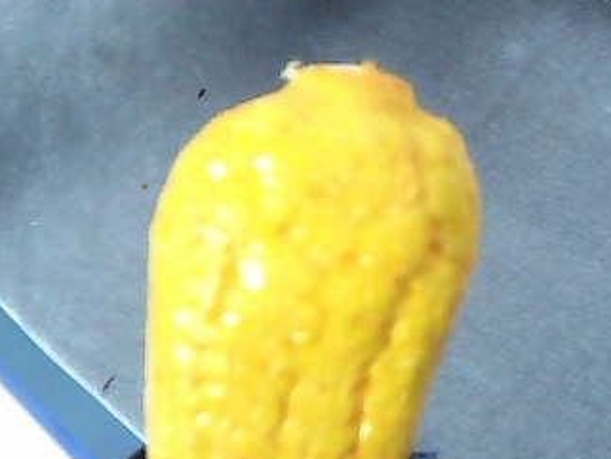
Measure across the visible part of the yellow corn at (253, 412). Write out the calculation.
Real span ≈ 3.3 cm
Edges: (144, 407), (418, 420)
Apparent span = √((418 − 144)² + (420 − 407)²) = 274 px
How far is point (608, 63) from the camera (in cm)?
36.9
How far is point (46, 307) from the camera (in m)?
0.453
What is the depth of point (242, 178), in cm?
9.0
